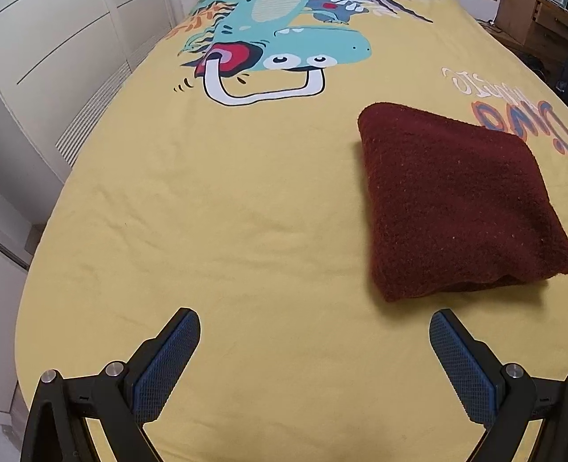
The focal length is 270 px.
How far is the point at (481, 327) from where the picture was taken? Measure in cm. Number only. 23.0
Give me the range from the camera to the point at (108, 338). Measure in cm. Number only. 27.1
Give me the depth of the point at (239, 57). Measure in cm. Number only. 55.6
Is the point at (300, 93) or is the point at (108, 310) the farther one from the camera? point at (300, 93)
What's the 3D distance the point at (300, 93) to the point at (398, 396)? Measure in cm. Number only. 47.6
